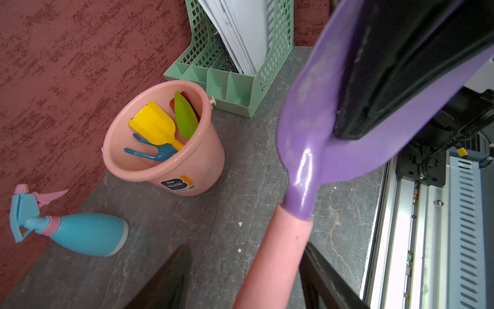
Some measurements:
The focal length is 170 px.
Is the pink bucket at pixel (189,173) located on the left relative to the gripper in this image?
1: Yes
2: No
1: Yes
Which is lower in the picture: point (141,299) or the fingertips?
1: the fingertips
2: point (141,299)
2: point (141,299)
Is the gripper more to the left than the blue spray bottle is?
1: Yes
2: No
2: No
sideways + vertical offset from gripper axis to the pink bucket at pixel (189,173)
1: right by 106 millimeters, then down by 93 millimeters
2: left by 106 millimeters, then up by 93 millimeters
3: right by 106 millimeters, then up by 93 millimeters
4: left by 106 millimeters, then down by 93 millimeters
4: left by 106 millimeters, then down by 93 millimeters
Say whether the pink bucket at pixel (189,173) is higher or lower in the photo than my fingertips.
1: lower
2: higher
2: higher
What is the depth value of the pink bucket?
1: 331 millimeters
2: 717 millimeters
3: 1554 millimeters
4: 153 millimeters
1: 331 millimeters
